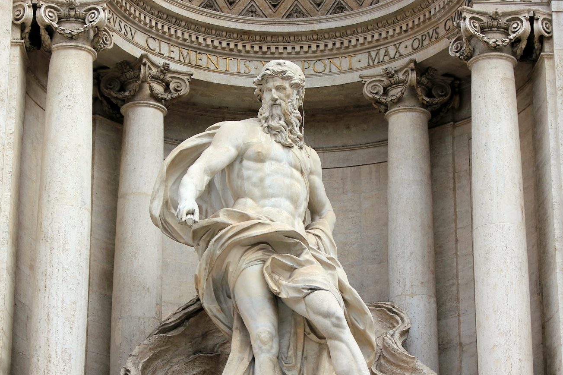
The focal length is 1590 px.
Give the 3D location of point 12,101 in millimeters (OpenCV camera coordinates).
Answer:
(-2810, -903, 16659)

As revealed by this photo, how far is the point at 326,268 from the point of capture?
15.4 m

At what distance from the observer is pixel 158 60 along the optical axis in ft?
60.1

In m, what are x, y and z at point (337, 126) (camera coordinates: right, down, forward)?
(0.69, -0.75, 19.59)

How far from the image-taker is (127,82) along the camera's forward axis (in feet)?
59.9

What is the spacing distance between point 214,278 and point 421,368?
2475 mm

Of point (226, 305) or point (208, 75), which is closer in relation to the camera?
point (226, 305)

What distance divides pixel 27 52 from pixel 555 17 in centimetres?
571

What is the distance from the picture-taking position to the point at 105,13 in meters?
17.1

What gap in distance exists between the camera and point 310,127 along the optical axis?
19.7 m

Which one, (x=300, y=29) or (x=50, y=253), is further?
(x=300, y=29)

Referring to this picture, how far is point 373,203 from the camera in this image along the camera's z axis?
63.0 ft

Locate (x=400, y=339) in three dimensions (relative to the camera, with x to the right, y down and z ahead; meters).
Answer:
(1.28, 1.64, 17.10)

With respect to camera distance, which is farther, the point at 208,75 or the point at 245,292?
the point at 208,75

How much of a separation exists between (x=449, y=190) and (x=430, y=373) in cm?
300

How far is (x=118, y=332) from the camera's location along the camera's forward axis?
1720 cm

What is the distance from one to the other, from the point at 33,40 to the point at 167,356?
374 cm

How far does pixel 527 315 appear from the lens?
53.0 ft

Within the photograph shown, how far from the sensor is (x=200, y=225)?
1551cm

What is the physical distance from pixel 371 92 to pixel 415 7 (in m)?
1.10

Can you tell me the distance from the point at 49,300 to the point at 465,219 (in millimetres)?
5214
